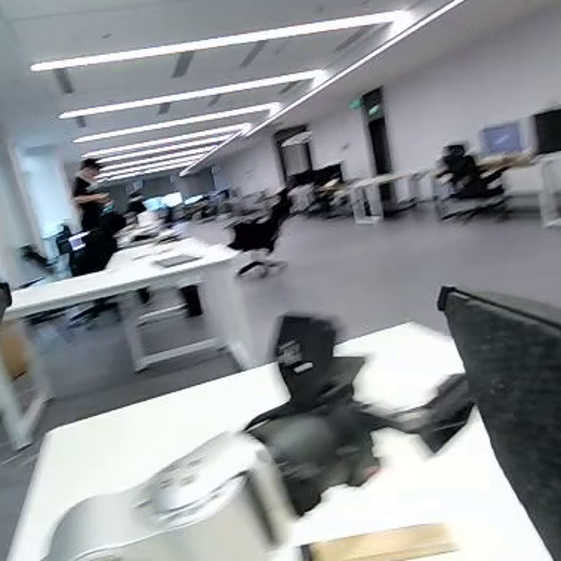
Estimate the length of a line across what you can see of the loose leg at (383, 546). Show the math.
True size ≈ 13.8 cm
Edges: (303, 560), (454, 535)
Size in pixels = √((454 − 303)² + (560 − 535)²) = 153 px
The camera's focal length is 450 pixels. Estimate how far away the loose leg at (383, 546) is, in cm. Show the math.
Depth = focal length × true size / size in pixels = 450 × 13.8 / 153 = 40.6 cm
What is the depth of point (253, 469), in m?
0.243
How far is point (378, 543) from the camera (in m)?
0.416
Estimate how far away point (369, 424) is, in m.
0.301
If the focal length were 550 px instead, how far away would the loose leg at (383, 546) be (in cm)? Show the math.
Depth = focal length × true size / size in pixels = 550 × 13.8 / 153 = 49.6 cm
